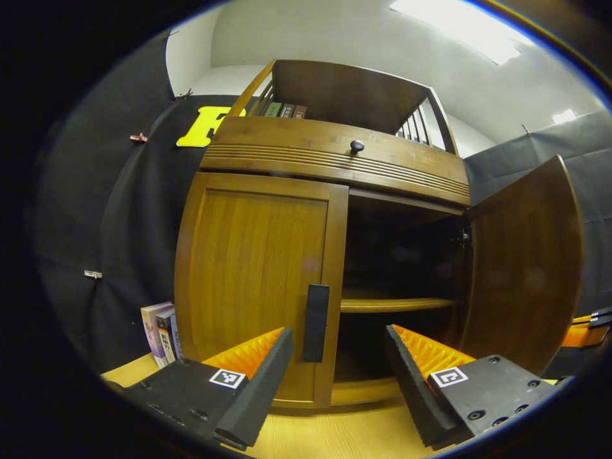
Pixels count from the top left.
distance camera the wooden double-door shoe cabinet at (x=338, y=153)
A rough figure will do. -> 352 mm.
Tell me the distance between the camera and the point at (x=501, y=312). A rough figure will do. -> 202 mm.
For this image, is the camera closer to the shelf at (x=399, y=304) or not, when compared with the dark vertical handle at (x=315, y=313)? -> No.
